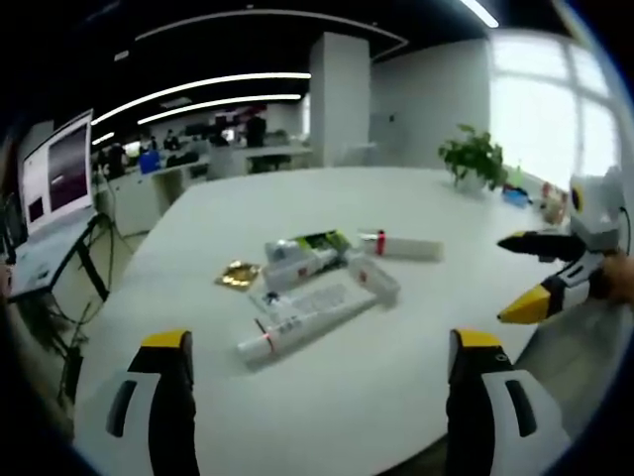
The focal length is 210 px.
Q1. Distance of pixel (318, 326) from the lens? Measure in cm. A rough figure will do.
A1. Measured from the camera, pixel (318, 326) is 23 centimeters away.

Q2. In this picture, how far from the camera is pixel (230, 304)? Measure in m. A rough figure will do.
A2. The depth of pixel (230, 304) is 0.27 meters.

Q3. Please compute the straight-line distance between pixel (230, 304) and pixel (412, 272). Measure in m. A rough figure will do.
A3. Measured point to point, pixel (230, 304) and pixel (412, 272) are 0.30 meters apart.

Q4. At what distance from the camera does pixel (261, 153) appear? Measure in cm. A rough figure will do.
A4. Along the camera's viewing axis, pixel (261, 153) is 238 centimeters out.

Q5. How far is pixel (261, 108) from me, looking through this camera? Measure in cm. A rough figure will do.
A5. In camera coordinates, pixel (261, 108) has a depth of 447 centimeters.

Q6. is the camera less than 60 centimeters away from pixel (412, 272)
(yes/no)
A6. yes

